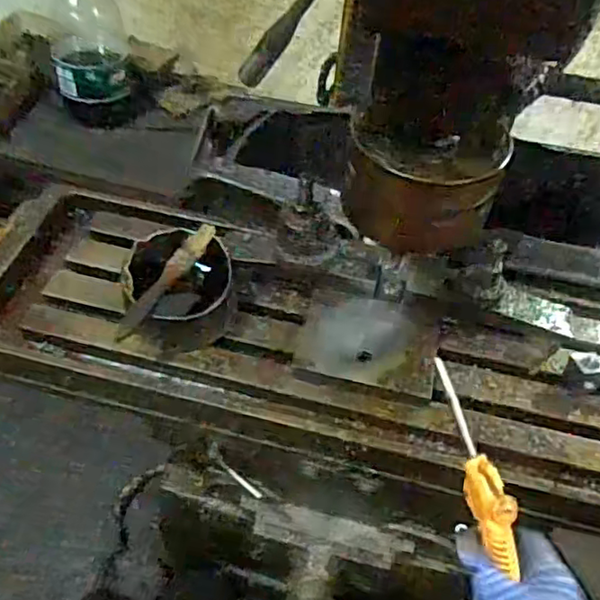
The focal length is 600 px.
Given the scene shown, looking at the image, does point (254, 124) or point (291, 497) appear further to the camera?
point (254, 124)

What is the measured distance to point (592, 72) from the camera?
60.33 inches

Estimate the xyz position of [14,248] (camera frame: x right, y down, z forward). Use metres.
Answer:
(-0.309, -0.055, 0.651)

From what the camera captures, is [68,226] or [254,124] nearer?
[68,226]

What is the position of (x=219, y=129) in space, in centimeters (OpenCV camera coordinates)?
(-11.6, -24.4, 88.1)

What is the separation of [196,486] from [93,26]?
118.3cm

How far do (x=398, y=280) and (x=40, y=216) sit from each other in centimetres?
40.0

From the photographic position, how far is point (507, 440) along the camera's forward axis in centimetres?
54.0

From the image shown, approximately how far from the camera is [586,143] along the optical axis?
5.360 feet

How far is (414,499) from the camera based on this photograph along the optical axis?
2.106ft

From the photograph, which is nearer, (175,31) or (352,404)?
(352,404)

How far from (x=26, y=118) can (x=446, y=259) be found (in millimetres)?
1562

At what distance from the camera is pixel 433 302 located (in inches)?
23.09

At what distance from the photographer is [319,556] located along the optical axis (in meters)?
0.635

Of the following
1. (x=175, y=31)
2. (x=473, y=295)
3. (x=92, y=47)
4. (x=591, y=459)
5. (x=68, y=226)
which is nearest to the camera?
(x=591, y=459)

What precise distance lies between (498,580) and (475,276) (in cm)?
27.0

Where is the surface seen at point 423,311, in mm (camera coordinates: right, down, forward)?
(118, 12, 586)

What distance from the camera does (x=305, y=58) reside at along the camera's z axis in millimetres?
1716

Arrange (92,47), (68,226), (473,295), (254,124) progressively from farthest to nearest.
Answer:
(92,47), (254,124), (68,226), (473,295)

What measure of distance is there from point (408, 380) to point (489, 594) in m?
0.184

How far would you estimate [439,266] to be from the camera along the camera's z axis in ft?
1.910

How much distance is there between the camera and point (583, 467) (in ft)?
1.731

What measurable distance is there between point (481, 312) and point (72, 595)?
66.2cm
